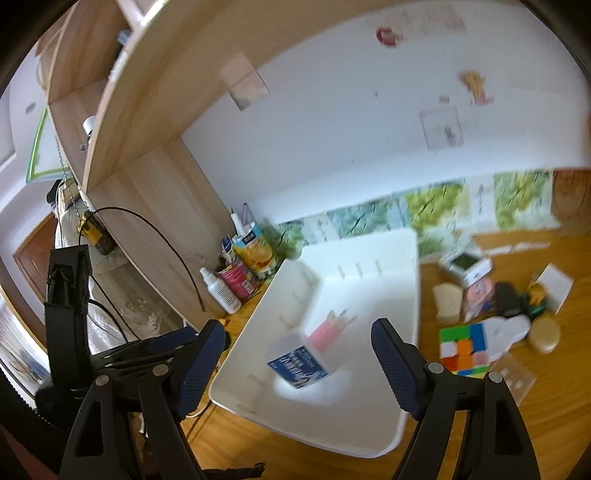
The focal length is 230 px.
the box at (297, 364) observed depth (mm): 293
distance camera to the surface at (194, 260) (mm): 562
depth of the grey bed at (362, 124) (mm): Not visible
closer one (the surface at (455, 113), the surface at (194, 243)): surface at (455, 113)
